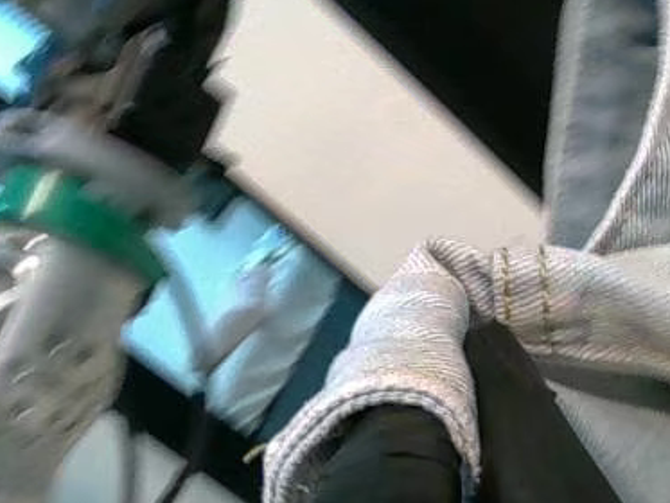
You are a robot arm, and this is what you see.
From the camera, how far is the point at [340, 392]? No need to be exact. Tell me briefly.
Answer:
Looking through the camera, the point at [340, 392] is about 0.07 m away.
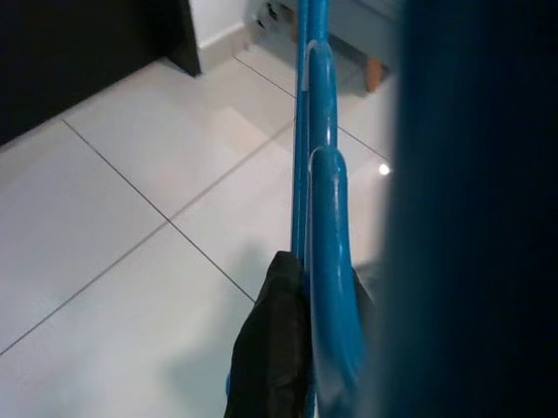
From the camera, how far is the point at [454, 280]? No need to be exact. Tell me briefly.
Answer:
Looking through the camera, the point at [454, 280] is about 0.08 m away.
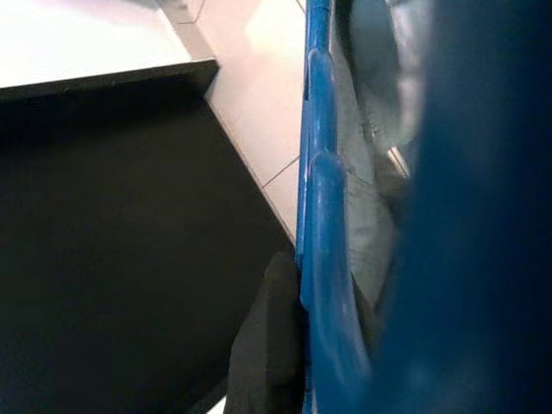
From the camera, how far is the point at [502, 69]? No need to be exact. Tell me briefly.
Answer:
Looking through the camera, the point at [502, 69] is about 0.08 m away.
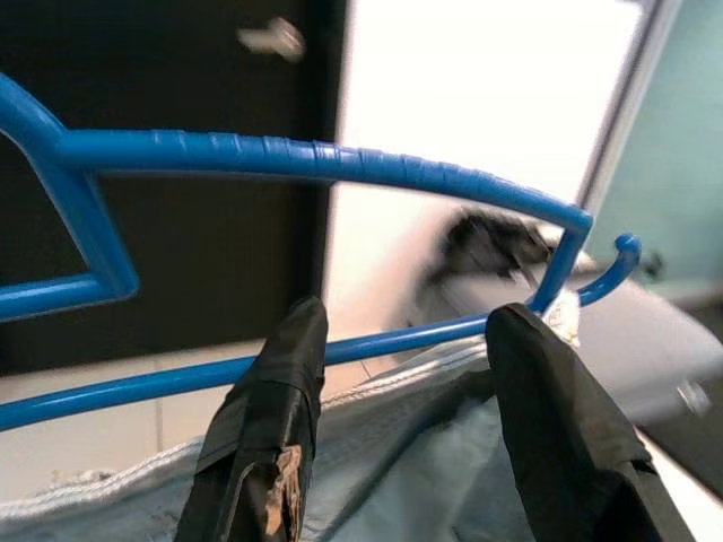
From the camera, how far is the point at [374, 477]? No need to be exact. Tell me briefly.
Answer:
Looking through the camera, the point at [374, 477] is about 0.15 m away.
